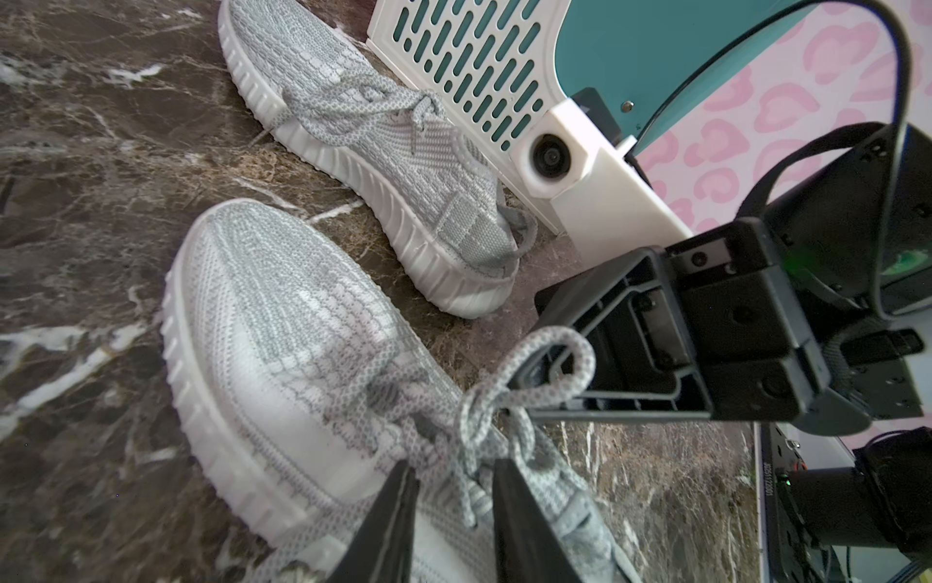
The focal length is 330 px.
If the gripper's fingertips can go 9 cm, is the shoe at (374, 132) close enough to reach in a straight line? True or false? false
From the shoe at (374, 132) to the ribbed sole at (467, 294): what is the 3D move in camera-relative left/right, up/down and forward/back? 5.3 cm right / 8.5 cm down / 1.3 cm forward
